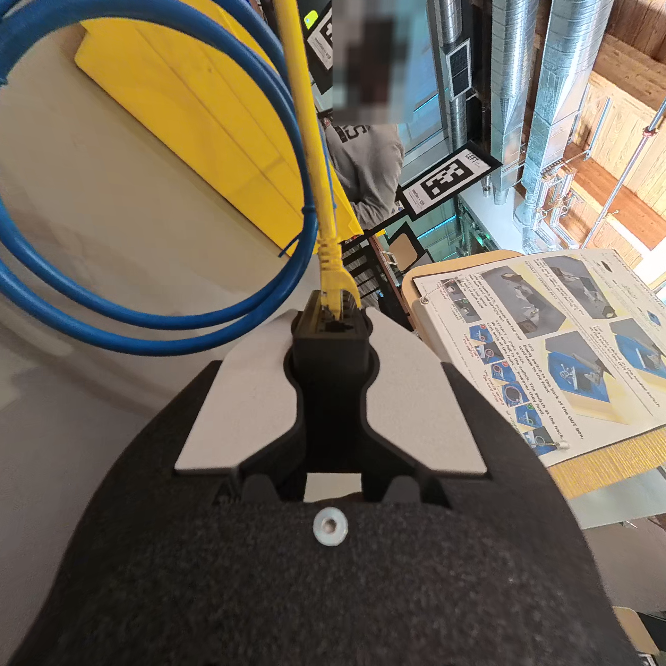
How far does the camera sit from the black switch at (330, 346) (cm)? Use a full sentence.
The scene depth at the black switch at (330, 346) is 8.6 cm.

Does the gap between the lens and the instruction board at (540, 346) exceed 90 cm? Answer yes or no.
No

The yellow bin at (202, 119) and the grey counter at (108, 234): which one is nearer to the camera? Use a full sentence.
Of the grey counter at (108, 234) and the yellow bin at (202, 119), the one nearer the lens is the grey counter.

Estimate how far from the lens the point at (9, 117) is. I need it in cm. Tell me briefly.
The point at (9, 117) sits 13.6 cm from the camera.

Check if the point at (659, 94) is closer to camera than the point at (411, 558). Answer yes or no.
No

How far does the camera sit from the point at (353, 487) (cm)? Tell me briefly.
The scene depth at the point at (353, 487) is 26.1 cm.

At what distance from the camera does the point at (659, 0) appear (cm)? Use a full sentence.
The point at (659, 0) has a depth from the camera of 224.0 cm.

